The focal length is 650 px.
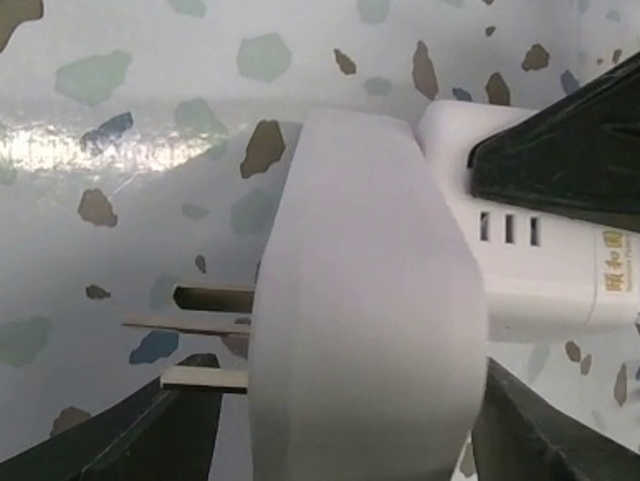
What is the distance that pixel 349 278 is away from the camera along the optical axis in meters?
0.086

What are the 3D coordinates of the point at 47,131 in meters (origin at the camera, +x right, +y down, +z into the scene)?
(-0.067, -0.027, 0.167)

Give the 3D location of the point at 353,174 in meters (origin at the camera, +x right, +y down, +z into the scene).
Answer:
(0.007, -0.013, 0.124)

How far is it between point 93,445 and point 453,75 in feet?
0.639

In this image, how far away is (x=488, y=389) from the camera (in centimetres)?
12.1

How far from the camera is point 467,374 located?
0.085 metres

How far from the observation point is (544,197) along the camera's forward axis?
144 mm

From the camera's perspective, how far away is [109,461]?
0.088 metres

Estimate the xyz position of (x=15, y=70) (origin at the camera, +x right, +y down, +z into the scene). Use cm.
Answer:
(-7.3, -4.1, 16.3)

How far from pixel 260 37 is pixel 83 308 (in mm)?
94

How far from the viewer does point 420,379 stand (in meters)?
0.085

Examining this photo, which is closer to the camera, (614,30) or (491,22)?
(491,22)

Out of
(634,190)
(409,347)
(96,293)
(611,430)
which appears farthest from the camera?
(611,430)

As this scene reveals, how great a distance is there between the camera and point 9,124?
16.3 centimetres

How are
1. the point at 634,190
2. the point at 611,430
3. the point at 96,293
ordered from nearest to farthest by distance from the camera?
the point at 634,190, the point at 96,293, the point at 611,430

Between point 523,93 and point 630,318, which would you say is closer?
point 630,318

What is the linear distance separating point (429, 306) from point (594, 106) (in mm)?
90

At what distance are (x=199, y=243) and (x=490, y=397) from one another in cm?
10.0

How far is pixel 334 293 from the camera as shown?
86mm

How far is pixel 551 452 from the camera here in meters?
0.086

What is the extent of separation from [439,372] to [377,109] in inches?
6.00

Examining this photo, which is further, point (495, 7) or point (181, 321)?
point (495, 7)

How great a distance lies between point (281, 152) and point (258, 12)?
0.139 ft
